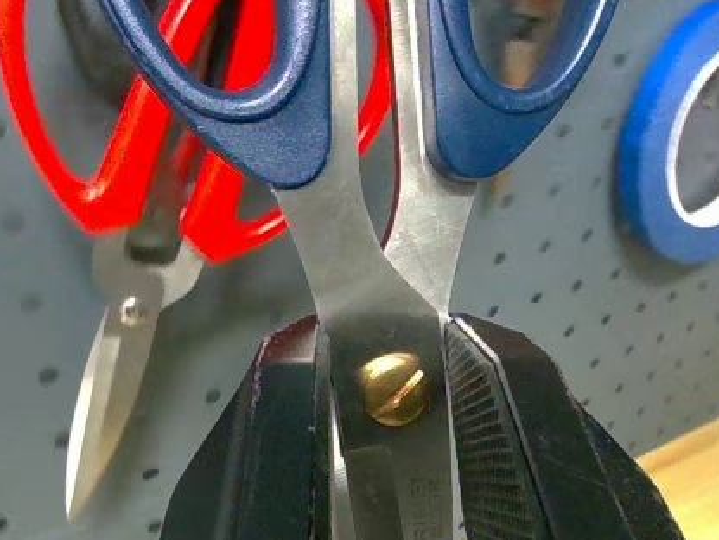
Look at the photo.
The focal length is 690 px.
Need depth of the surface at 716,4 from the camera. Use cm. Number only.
27.4
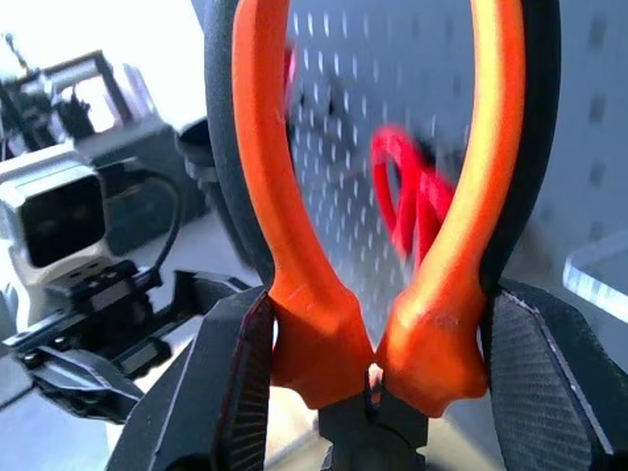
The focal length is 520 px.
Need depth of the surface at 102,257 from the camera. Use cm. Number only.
28.1
